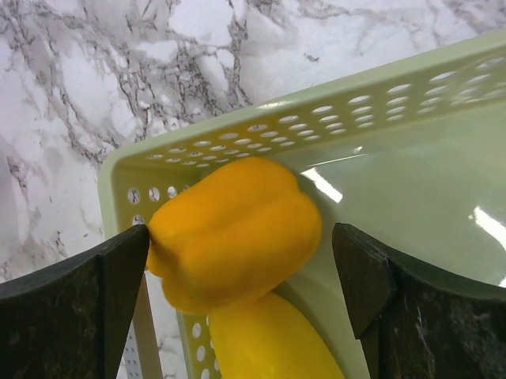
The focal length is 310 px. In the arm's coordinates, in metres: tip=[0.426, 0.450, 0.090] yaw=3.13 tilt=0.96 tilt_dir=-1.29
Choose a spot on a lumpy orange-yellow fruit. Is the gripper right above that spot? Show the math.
Lumpy orange-yellow fruit: pixel (231, 237)
Going straight down, the gripper lands at: (240, 229)
Offset right in the picture ~ 0.001 m
Offset up in the picture ~ -0.003 m
Picture right, in the arm's axes = (cos(yaw), sin(yaw)) = (cos(3.13), sin(3.13)) = (-1.000, 0.012)
Picture up, in the arm's axes = (-sin(yaw), cos(yaw)) = (-0.012, -1.000)
Move = offset right * picture right + offset up * picture up = 0.001 * (-1.000, 0.012) + (-0.003) * (-0.012, -1.000) = (-0.001, 0.003) m
Target = tip + move = (0.426, 0.450) + (-0.001, 0.003) = (0.425, 0.453) m
Length of the move = sqrt((-0.001)**2 + 0.003**2) = 0.003 m
Lined up (within 0.02 m)? 0.003 < 0.02, so yes
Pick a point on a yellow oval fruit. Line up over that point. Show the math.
Yellow oval fruit: pixel (264, 339)
Going straight down, the gripper lands at: (240, 229)
Offset right in the picture ~ 0.006 m
Offset up in the picture ~ -0.059 m
Picture right, in the arm's axes = (cos(yaw), sin(yaw)) = (cos(3.13), sin(3.13)) = (-1.000, 0.012)
Picture up, in the arm's axes = (-sin(yaw), cos(yaw)) = (-0.012, -1.000)
Move = offset right * picture right + offset up * picture up = 0.006 * (-1.000, 0.012) + (-0.059) * (-0.012, -1.000) = (-0.005, 0.059) m
Target = tip + move = (0.426, 0.450) + (-0.005, 0.059) = (0.421, 0.509) m
Length of the move = sqrt((-0.005)**2 + 0.059**2) = 0.059 m
Lined up before the move (within 0.02 m)? 0.059 >= 0.02, so no
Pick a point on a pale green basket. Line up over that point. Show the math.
Pale green basket: pixel (398, 144)
Going straight down, the gripper lands at: (240, 229)
Offset right in the picture ~ 0.073 m
Offset up in the picture ~ 0.045 m
Picture right, in the arm's axes = (cos(yaw), sin(yaw)) = (cos(3.13), sin(3.13)) = (-1.000, 0.012)
Picture up, in the arm's axes = (-sin(yaw), cos(yaw)) = (-0.012, -1.000)
Move = offset right * picture right + offset up * picture up = 0.073 * (-1.000, 0.012) + 0.045 * (-0.012, -1.000) = (-0.074, -0.044) m
Target = tip + move = (0.426, 0.450) + (-0.074, -0.044) = (0.352, 0.406) m
Length of the move = sqrt((-0.074)**2 + (-0.044)**2) = 0.086 m
Lined up before the move (within 0.02 m)? 0.086 >= 0.02, so no
